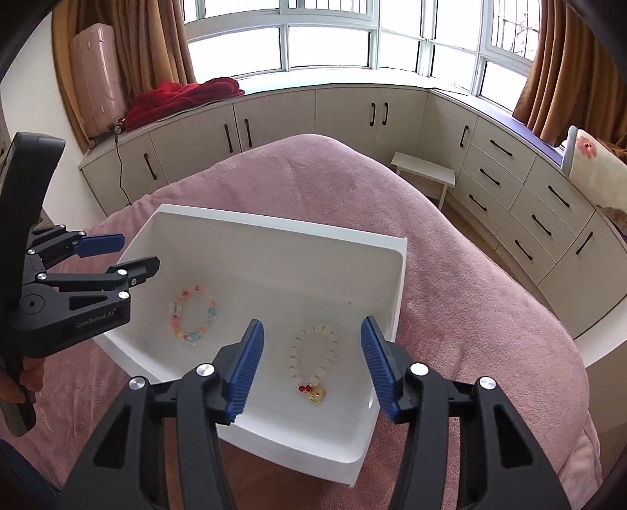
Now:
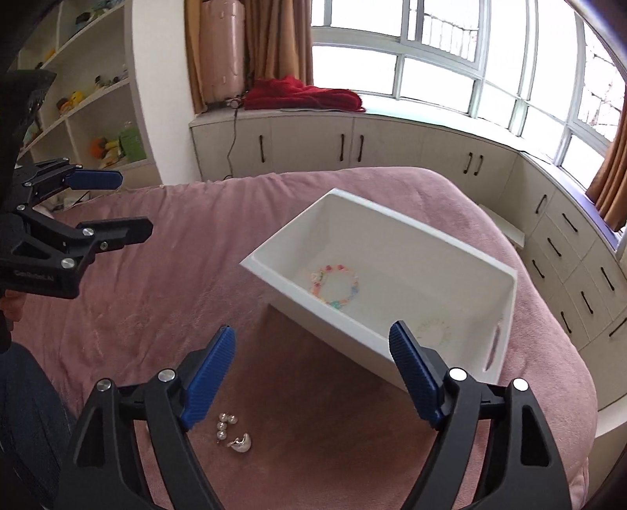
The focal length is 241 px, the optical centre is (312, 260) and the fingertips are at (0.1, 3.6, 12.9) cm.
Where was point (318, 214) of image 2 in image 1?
[149, 240]
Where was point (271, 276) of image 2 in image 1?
[103, 339]
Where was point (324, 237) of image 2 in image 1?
[172, 258]
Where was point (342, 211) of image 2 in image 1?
[175, 227]
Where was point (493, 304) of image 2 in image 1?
[384, 287]
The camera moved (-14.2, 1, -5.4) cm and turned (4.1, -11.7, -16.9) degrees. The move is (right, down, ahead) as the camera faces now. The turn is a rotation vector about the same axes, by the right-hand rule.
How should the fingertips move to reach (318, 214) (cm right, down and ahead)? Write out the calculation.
Same point in image 1: (149, 240)
Lens distortion: too large to triangulate
Depth ≈ 34.0 cm
Right of the camera ≈ 0.7 cm
Down from the camera ≈ -6.6 cm
Offset = (right, down, depth) - fingertips = (0.7, -6.6, 34.0) - (0.1, 3.6, 12.9) = (0.6, -10.2, 21.1) cm
Between the fingers? no
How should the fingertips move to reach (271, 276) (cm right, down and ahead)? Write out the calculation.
Same point in image 1: (103, 339)
Lens distortion: too large to triangulate
Depth ≈ 24.2 cm
Right of the camera = (x - centre x) × depth / focal length = (271 - 312) × 24.2 / 241 = -4.1 cm
Down from the camera = (y - centre y) × depth / focal length = (276 - 260) × 24.2 / 241 = 1.6 cm
Offset = (right, down, depth) - fingertips = (-4.1, 1.6, 24.2) - (0.1, 3.6, 12.9) = (-4.2, -2.0, 11.3) cm
Between the fingers? no
